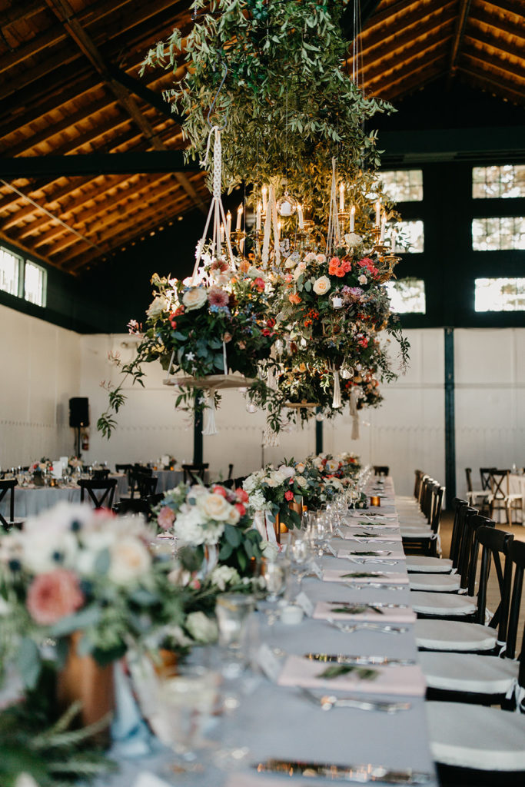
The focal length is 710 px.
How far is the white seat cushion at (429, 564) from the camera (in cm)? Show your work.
Edge pixels: (406, 564), (452, 565)
Actual span ≈ 31.2 cm
Span in the image = √((452 − 406)² + (565 − 564)²) = 46 px
Depth = focal length × actual span ÷ span in the image = 710 × 31.2 ÷ 46 = 481.6 cm
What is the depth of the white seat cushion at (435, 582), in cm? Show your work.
Edge pixels: (409, 583), (460, 583)
Actual span ≈ 30.1 cm
Span in the image = 460 − 409 = 51 px
Depth = focal length × actual span ÷ span in the image = 710 × 30.1 ÷ 51 = 419.0 cm
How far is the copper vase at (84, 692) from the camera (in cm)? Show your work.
Edge pixels: (74, 633), (104, 744)
Actual span ≈ 20.5 cm
Span in the image = √((104 − 74)² + (744 − 633)²) = 115 px
Depth = focal length × actual span ÷ span in the image = 710 × 20.5 ÷ 115 = 126.6 cm
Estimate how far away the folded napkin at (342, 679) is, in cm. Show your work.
Edge pixels: (279, 671), (424, 682)
Actual span ≈ 33.0 cm
Span in the image = √((424 − 279)² + (682 − 671)²) = 145 px
Depth = focal length × actual span ÷ span in the image = 710 × 33.0 ÷ 145 = 161.6 cm
